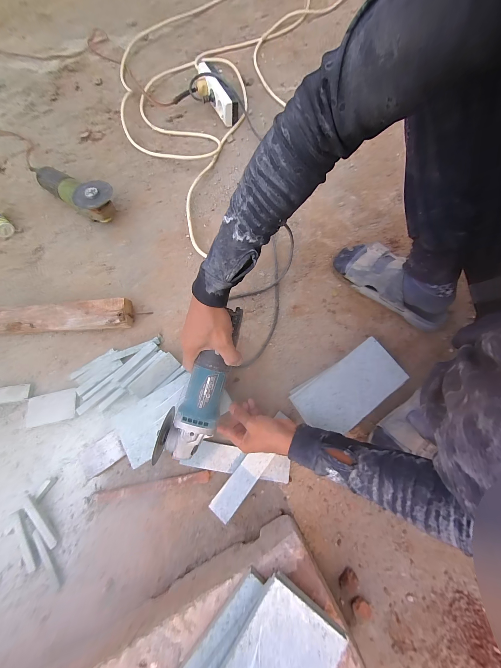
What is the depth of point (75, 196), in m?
0.573
